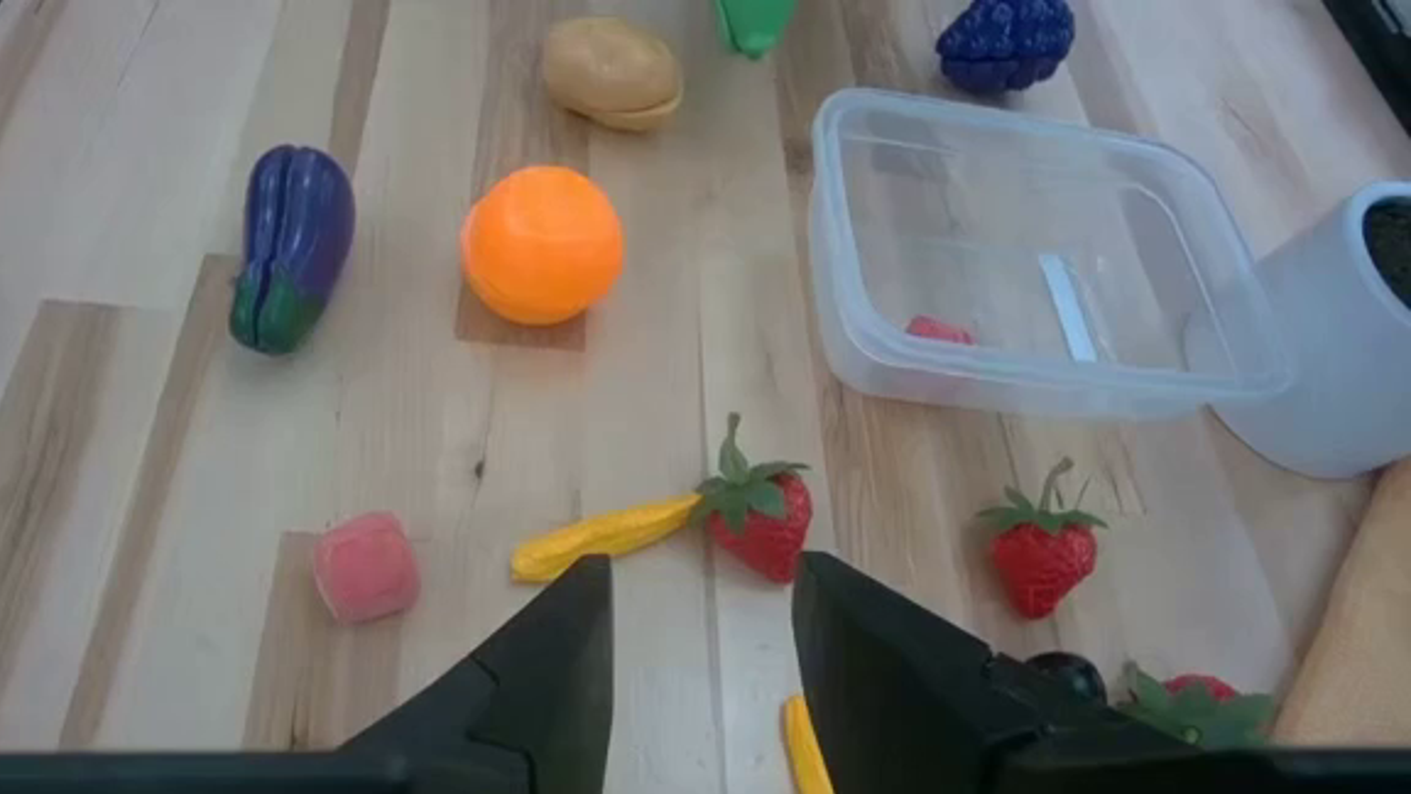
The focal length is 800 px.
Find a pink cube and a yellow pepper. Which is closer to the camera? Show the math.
Pink cube: at (363, 559), depth ≈ 21.5 cm
Yellow pepper: at (613, 535), depth ≈ 24.8 cm
Compare the depths: 21.5 < 24.8
Answer: pink cube
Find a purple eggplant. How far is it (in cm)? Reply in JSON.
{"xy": [297, 192], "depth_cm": 25.4}
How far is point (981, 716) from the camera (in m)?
0.063
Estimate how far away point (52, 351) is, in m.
0.247
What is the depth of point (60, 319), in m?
0.253
